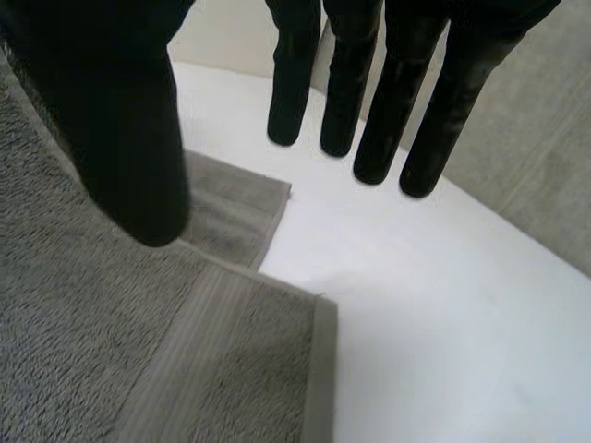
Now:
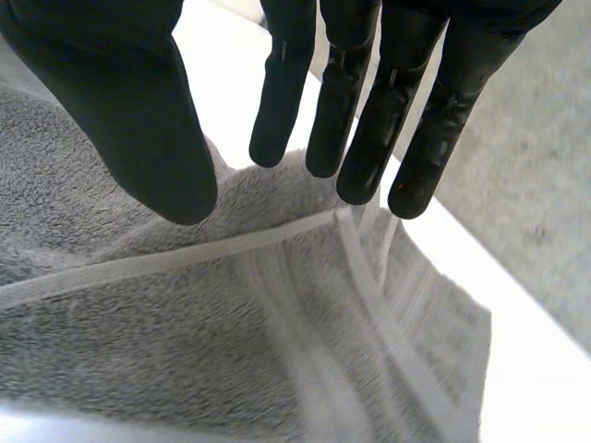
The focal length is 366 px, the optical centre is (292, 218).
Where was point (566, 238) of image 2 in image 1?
out of view
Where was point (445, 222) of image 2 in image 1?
[547, 264]
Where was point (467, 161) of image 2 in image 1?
[558, 190]
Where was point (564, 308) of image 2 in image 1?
out of view
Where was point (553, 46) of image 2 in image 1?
out of view
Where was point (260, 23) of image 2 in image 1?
hidden
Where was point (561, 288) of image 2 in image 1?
out of view
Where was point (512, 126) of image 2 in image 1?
out of view
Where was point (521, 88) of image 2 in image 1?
out of view
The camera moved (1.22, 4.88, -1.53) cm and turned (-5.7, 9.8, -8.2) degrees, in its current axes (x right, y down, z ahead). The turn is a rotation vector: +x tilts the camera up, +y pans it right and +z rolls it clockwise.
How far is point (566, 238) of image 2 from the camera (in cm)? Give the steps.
Match in image 1: out of view, so can't triangulate
Estimated depth ≈ 52.5 cm
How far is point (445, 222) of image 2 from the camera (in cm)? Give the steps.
Match in image 1: (547, 264)
Lens distortion: small
Without the rotation = (547, 264) rotated by (5.7, -9.8, 8.2) degrees = (456, 253)
Shift in y = 253 - 222 = 31 px
Pixels from centre = 253 - 218 = 35 px
Depth = (focal length · move down - pixels from centre · move ahead) / shift = (366 · 4.88 - 35 · (-1.53)) / 31 = (1786.08 - (-53.55)) / 31 = 1839.63 / 31 = 59.3 cm
